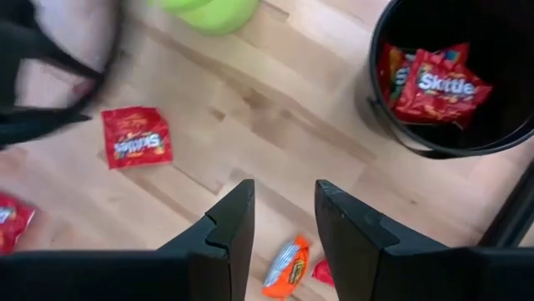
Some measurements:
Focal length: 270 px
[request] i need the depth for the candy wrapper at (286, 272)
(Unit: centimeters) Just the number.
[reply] 30.2
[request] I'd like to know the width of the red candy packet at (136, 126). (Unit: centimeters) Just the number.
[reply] 8.2
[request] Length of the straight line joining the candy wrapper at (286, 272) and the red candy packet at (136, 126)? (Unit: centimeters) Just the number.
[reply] 24.6
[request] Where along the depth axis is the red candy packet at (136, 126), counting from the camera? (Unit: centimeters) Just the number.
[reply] 32.8
